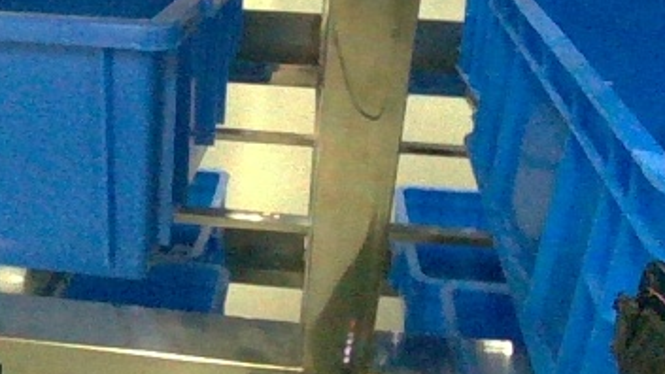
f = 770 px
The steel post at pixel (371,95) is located 10.1in from the end effector's fingertips.
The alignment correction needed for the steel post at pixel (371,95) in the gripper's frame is 1.9in to the right and 3.7in down.
